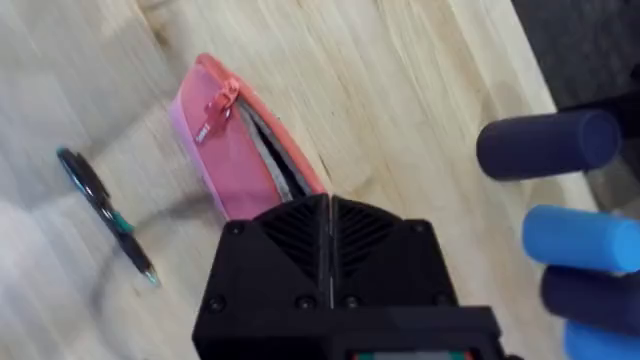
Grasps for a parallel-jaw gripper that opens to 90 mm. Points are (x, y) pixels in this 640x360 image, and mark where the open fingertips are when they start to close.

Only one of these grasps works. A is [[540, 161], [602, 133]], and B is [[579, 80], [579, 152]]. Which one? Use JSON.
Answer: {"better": "A", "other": "finger_hits_object"}

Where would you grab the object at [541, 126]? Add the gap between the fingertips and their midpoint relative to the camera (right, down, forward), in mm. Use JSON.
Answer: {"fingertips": [[559, 101], [570, 184]], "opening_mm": 83, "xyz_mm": [236, -31, 359]}

